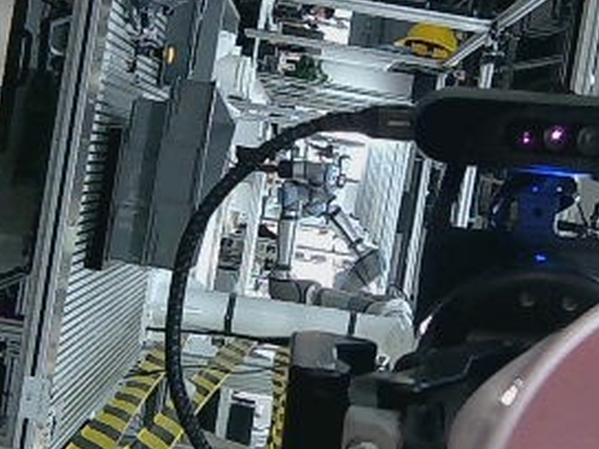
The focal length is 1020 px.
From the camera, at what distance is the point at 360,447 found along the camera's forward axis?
9.18 inches

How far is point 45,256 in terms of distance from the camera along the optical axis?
1.918m

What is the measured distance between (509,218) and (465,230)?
0.015 m

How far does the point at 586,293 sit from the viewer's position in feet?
0.968

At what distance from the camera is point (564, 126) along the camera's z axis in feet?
1.028

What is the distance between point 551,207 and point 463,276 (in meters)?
0.035

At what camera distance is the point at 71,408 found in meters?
2.234

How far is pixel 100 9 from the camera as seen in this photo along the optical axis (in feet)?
6.257

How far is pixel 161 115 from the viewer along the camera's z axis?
7.241 ft

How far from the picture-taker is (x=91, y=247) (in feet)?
6.986

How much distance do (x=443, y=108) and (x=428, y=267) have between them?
0.050 m

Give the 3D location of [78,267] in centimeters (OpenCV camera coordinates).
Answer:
(-44.2, 8.6, 204.9)

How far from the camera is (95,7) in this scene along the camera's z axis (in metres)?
1.898

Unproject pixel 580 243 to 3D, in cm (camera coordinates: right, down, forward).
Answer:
(9.0, 0.6, 32.6)

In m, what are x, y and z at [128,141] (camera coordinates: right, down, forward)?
(-0.367, -0.178, 2.199)
